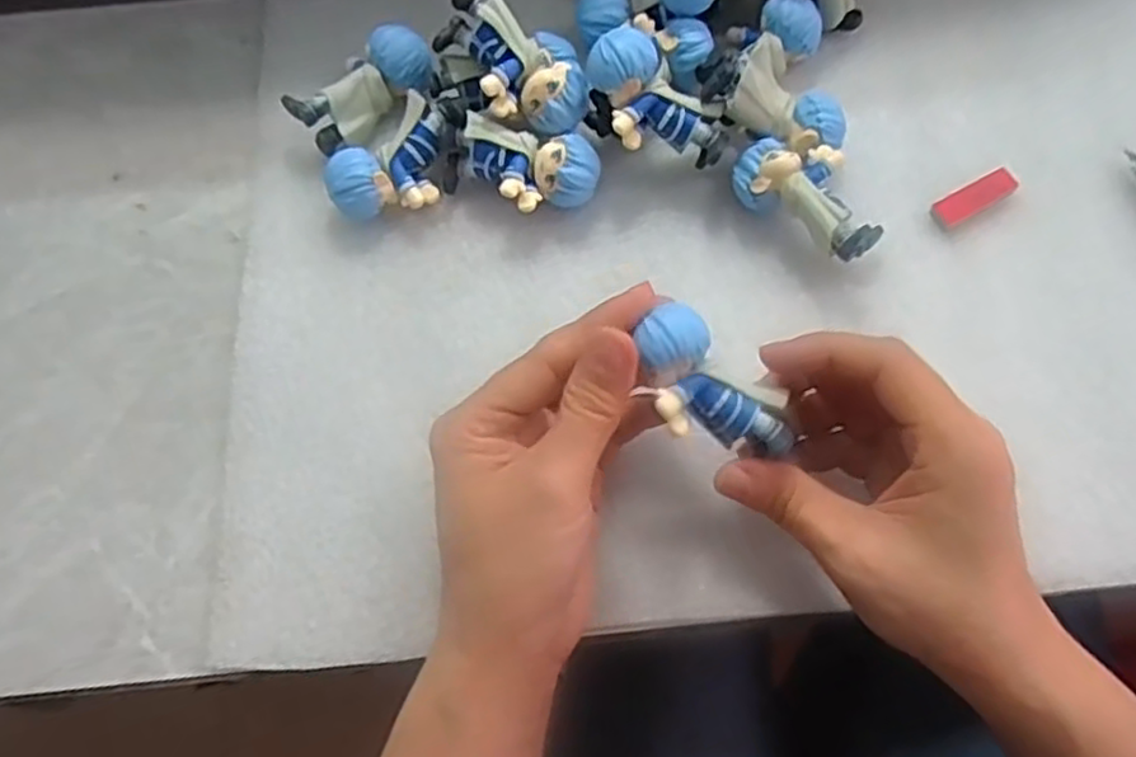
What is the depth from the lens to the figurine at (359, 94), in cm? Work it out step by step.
Opposite edges: (315, 140), (434, 55)
Actual size across the line of sight ≈ 6.2 cm
Apparent size = √((434 - 315)² + (140 - 55)²) = 146 px
Focal length ≈ 840 px
Depth = focal length × actual size / apparent size = 840 × 6.2 / 146 = 35.7 cm
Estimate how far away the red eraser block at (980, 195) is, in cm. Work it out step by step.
Opposite edges: (934, 220), (1014, 177)
Actual size across the line of sight ≈ 3.8 cm
Apparent size = √((1014 - 934)² + (220 - 177)²) = 91 px
Depth = focal length × actual size / apparent size = 840 × 3.8 / 91 = 35.1 cm
